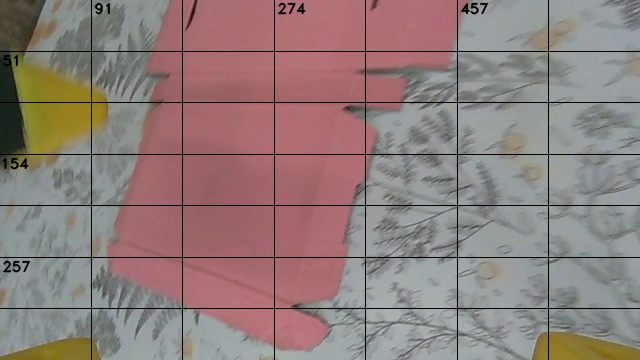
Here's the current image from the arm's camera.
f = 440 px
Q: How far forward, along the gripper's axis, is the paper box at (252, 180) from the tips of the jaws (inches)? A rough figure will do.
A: 9 inches
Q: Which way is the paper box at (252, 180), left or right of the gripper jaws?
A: Left
